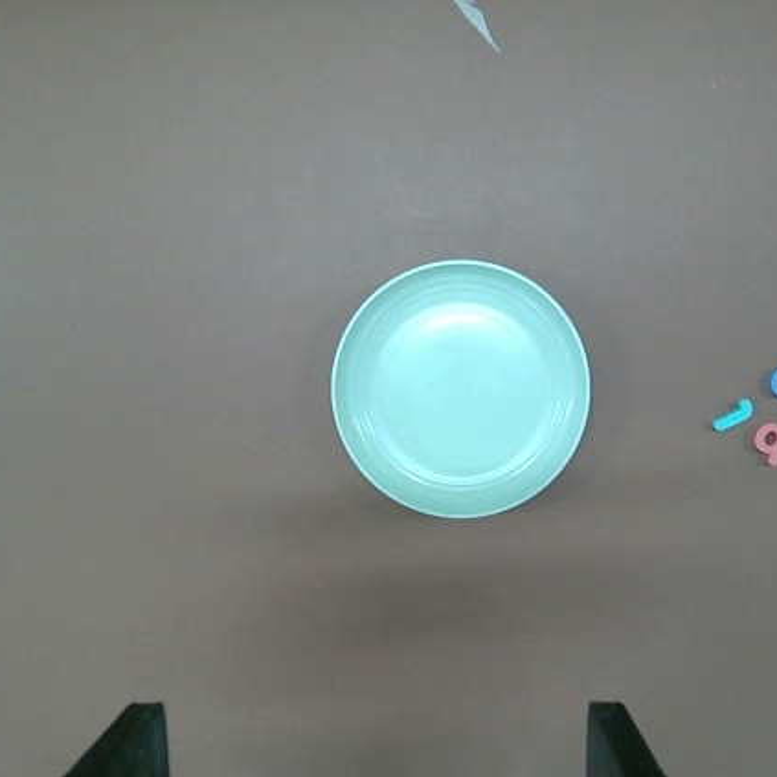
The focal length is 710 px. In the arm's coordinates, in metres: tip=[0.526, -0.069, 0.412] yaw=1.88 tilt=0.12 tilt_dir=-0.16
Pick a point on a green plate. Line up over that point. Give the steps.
Green plate: at (461, 375)
Going straight down, the gripper lands at: (440, 424)
Error right in the image ~ 0.018 m
Error up in the image ~ 0.038 m
Image right, in the arm's axes = (cos(yaw), sin(yaw)) = (cos(1.88), sin(1.88)) = (-0.304, 0.953)
Image up, in the arm's axes = (-sin(yaw), cos(yaw)) = (-0.953, -0.304)
Move = error right * image right + error up * image up = 0.018 * (-0.304, 0.953) + 0.038 * (-0.953, -0.304) = (-0.042, 0.006) m
Goal = tip + move = (0.526, -0.069) + (-0.042, 0.006) = (0.484, -0.063) m
Length of the move = sqrt((-0.042)**2 + 0.006**2) = 0.042 m
Lined up before moving (within 0.02 m)? 0.042 >= 0.02, so no
